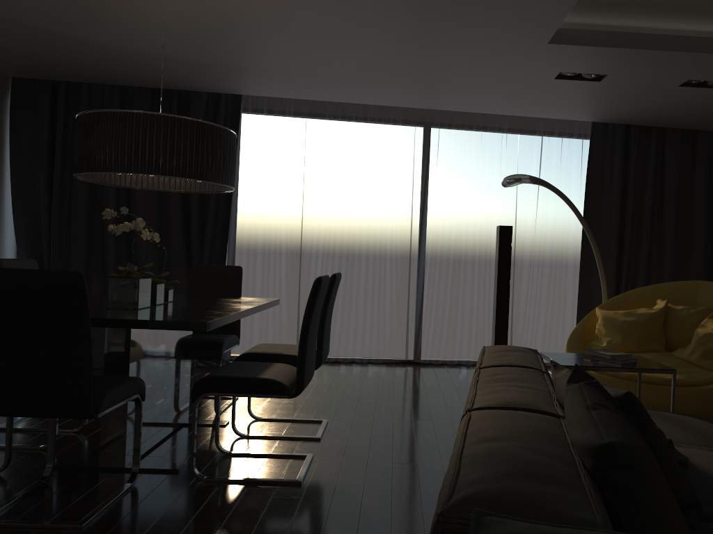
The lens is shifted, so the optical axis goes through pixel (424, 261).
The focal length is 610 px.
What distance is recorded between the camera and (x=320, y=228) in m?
6.06

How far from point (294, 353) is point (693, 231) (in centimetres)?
453

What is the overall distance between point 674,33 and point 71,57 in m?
4.42

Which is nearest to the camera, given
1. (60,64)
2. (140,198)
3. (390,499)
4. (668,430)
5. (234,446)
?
(668,430)

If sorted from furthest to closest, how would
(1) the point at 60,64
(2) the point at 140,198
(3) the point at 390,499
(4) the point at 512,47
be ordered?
(2) the point at 140,198, (1) the point at 60,64, (4) the point at 512,47, (3) the point at 390,499

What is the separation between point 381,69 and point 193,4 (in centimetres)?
148

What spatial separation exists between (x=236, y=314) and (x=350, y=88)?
279cm

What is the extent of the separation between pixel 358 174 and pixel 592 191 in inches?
92.9

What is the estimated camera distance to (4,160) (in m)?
5.50

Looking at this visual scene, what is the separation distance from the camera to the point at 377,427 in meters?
3.86

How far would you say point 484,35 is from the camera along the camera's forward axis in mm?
3869

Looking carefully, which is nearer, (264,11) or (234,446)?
(234,446)

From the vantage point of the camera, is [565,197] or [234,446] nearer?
[234,446]

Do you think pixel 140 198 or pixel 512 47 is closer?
pixel 512 47

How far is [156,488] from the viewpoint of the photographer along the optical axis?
2705 mm

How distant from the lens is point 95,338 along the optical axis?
3764mm

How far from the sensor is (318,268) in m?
6.09

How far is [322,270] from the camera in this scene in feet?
20.2

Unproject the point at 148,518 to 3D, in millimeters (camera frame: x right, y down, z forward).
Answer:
(-1080, 1011, 2401)

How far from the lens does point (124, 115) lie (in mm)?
2936

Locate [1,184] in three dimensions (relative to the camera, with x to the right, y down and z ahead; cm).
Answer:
(-377, -68, 547)

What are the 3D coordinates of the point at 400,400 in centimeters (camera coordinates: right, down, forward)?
(-18, 105, 463)

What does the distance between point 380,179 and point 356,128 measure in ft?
1.84
